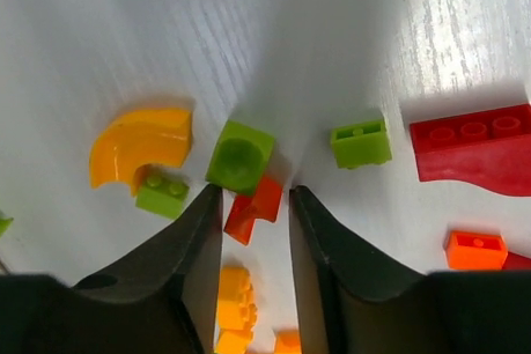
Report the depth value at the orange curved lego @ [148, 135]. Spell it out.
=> Fourteen centimetres.
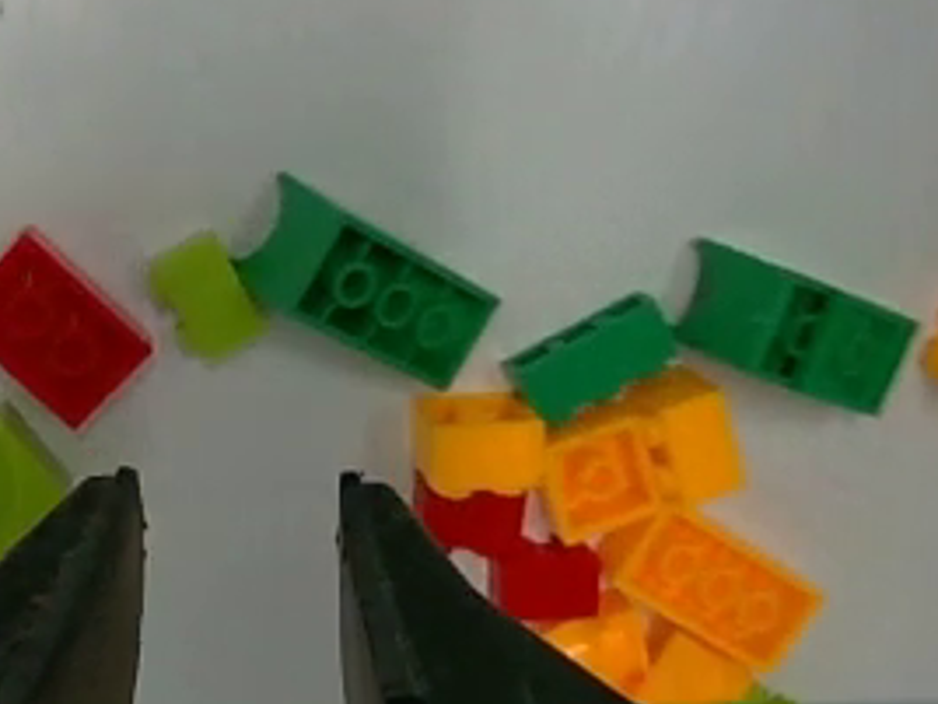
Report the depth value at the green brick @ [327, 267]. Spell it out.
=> Eighteen centimetres.
